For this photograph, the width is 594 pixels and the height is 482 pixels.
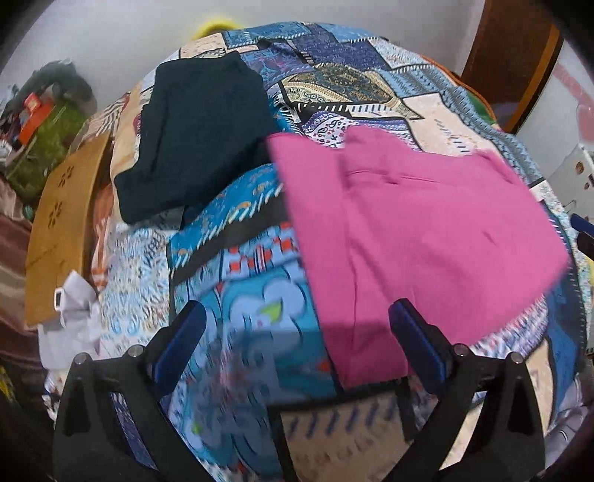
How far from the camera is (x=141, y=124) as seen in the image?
0.29 meters

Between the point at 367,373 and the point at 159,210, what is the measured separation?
288 mm

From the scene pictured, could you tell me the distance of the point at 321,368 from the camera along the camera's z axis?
0.10 m

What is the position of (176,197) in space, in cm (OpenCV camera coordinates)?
(-15.1, -5.2, 25.3)

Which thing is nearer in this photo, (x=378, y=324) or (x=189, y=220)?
(x=378, y=324)

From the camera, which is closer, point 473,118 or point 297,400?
point 297,400

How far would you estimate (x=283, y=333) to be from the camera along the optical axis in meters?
0.12

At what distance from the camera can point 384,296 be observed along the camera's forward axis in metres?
0.11

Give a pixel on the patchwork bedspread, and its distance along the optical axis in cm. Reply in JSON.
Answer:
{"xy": [238, 297], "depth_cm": 14.1}

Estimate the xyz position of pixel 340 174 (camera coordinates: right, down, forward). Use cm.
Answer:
(3.1, -4.7, 16.0)

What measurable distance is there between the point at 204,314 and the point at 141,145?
1.078ft

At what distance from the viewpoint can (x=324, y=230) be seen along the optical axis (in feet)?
0.46

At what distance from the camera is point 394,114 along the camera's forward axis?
27.2cm

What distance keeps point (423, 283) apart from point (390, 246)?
29 mm

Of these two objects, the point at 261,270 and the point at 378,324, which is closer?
the point at 378,324

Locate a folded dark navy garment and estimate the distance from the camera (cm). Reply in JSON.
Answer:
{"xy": [197, 134], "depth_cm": 26.6}

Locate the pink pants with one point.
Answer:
(416,230)

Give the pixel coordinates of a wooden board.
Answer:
(63, 226)

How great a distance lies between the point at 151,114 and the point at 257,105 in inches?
7.29

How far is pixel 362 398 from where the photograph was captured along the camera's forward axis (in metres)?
0.09

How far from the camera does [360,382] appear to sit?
0.304 ft
